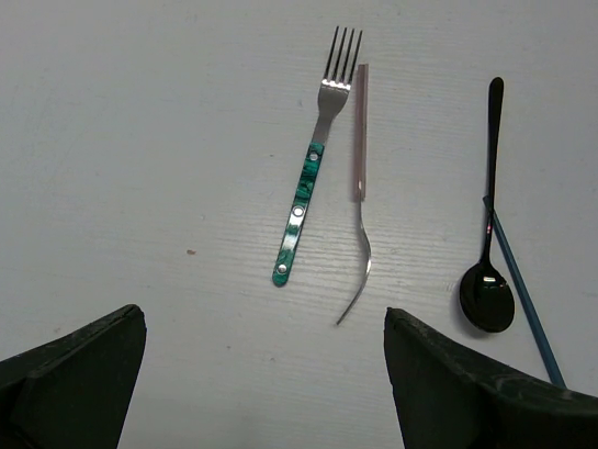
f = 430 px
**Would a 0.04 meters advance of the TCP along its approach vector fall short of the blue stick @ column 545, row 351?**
Yes

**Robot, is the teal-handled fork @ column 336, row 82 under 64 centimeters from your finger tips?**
Yes

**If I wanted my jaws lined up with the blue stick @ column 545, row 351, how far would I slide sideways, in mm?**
Estimate: 198 millimeters right.

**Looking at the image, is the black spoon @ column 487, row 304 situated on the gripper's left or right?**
Right, that's it.

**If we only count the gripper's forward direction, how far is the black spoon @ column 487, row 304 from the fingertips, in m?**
About 0.090 meters, forward only.

